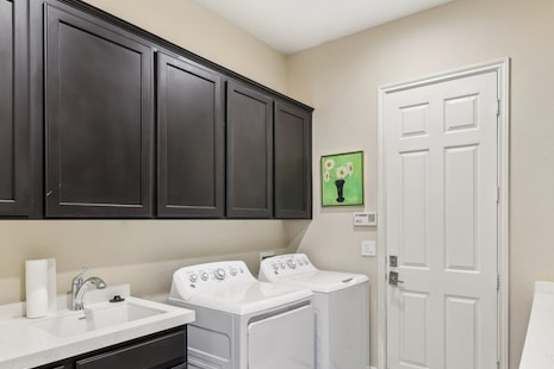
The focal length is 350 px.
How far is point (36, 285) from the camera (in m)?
1.687
